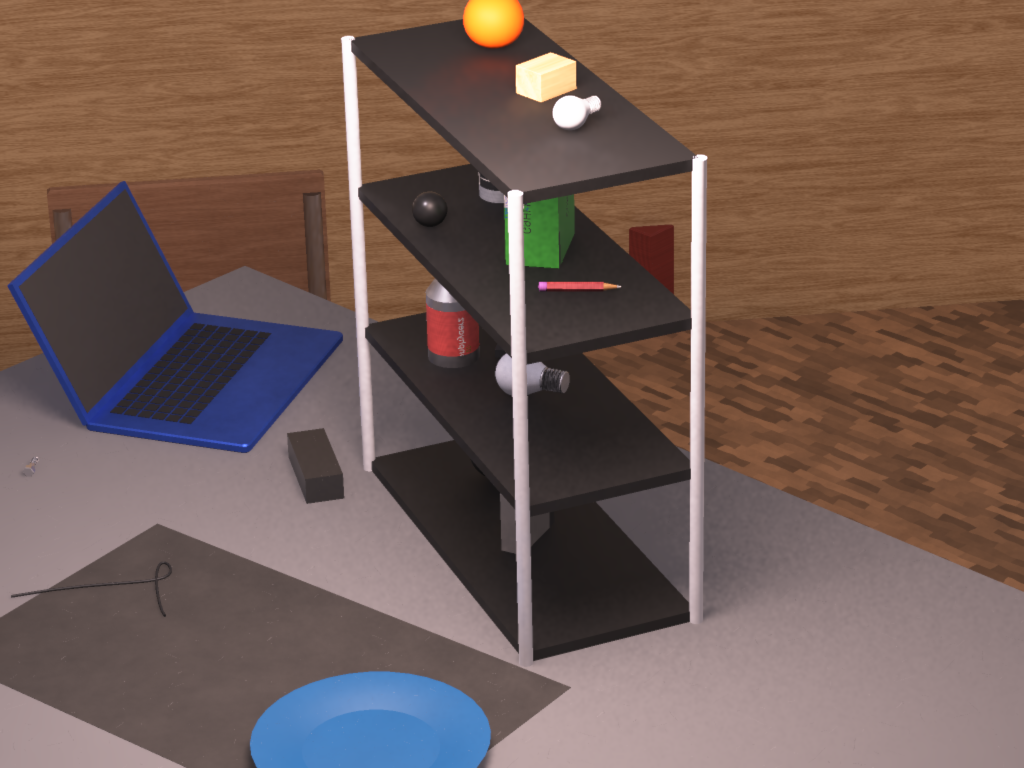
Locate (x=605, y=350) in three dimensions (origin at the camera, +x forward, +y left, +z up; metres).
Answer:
(5.900, -0.184, 0.066)

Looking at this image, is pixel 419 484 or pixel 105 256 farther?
pixel 105 256

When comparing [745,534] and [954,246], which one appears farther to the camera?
[954,246]

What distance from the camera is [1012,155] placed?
5912 mm

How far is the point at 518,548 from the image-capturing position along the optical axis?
3.19 meters

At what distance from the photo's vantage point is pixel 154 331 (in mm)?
3930

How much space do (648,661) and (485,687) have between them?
183 millimetres

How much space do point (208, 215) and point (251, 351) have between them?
2.333 feet

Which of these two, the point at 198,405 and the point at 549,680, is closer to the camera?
the point at 549,680

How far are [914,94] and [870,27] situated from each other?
0.17 m

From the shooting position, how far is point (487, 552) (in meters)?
3.44

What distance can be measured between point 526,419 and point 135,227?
1014 mm

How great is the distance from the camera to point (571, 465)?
324.8 cm

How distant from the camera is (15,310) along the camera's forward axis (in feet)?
19.08

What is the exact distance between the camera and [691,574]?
10.812 ft

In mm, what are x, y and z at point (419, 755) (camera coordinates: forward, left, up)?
(3099, 96, -385)

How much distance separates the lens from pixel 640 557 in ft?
11.24
